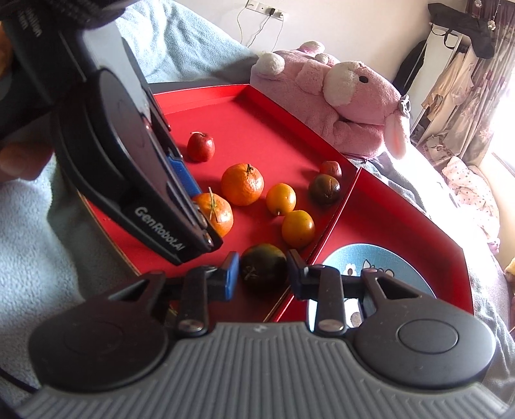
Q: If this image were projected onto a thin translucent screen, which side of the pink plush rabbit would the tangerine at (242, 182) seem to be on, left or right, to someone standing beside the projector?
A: Left.
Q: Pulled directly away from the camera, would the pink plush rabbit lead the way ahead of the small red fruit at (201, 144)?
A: Yes.
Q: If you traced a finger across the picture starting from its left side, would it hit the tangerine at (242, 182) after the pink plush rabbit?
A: No.
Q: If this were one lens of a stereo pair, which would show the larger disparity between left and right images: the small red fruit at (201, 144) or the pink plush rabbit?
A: The small red fruit.
